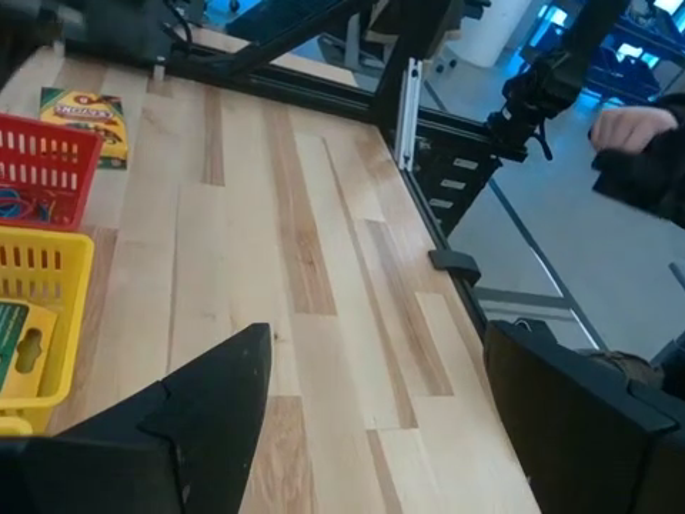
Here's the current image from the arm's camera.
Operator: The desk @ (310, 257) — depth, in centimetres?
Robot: 42.9 centimetres
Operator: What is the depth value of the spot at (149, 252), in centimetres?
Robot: 36.5 centimetres
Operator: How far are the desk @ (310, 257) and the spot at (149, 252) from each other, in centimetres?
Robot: 13.9 centimetres
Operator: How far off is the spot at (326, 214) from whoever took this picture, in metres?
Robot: 0.486 metres
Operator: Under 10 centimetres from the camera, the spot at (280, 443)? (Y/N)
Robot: N
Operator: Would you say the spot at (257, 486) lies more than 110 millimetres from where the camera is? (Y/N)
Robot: Y
